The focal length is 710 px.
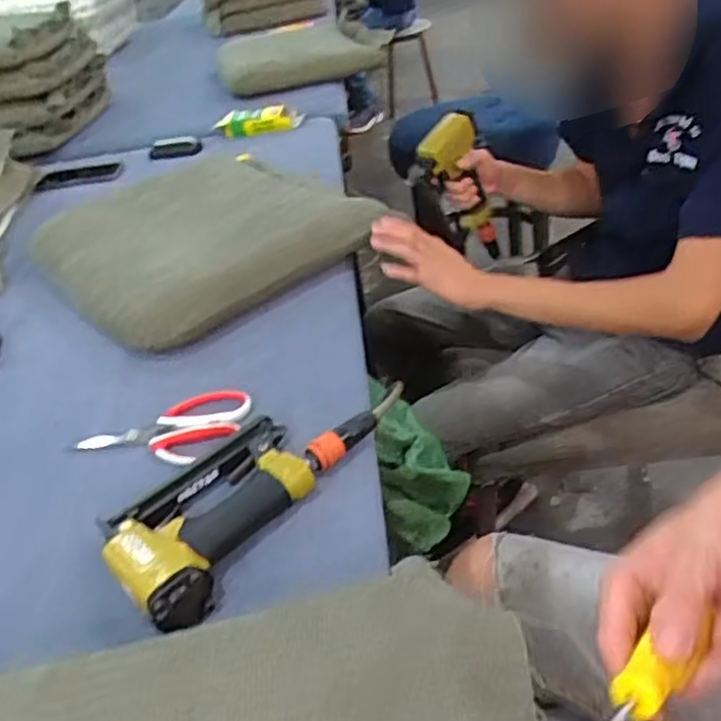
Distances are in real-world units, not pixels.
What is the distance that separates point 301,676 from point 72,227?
2.575 feet

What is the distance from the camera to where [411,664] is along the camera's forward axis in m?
0.41

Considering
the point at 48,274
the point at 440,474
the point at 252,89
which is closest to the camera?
the point at 440,474

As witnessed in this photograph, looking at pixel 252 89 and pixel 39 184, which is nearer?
pixel 39 184

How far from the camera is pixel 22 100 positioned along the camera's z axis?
1.49m

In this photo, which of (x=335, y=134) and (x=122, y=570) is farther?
(x=335, y=134)

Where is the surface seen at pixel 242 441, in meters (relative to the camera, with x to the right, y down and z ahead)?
(-0.109, 0.074, 0.650)

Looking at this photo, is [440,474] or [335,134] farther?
[335,134]

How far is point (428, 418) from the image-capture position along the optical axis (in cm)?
103.2

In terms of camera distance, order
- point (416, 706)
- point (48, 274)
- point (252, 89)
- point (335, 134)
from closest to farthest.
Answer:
point (416, 706) → point (48, 274) → point (335, 134) → point (252, 89)

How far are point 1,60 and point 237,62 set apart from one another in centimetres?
51.6

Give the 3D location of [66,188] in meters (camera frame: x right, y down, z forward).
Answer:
(-0.564, -0.330, 1.354)

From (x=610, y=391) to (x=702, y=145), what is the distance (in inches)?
14.04

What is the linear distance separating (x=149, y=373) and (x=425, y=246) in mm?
386

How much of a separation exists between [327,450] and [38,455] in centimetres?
31.7

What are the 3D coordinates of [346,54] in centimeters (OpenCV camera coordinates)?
(-3.2, -72.5, 167.2)

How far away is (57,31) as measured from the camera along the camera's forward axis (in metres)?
1.68

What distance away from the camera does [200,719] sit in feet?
1.33

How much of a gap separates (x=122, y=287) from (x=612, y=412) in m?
0.71

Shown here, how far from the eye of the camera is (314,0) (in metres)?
2.37

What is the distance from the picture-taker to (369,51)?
172.2 centimetres

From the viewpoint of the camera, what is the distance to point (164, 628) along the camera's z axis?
502 millimetres

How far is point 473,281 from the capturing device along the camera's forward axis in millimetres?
918
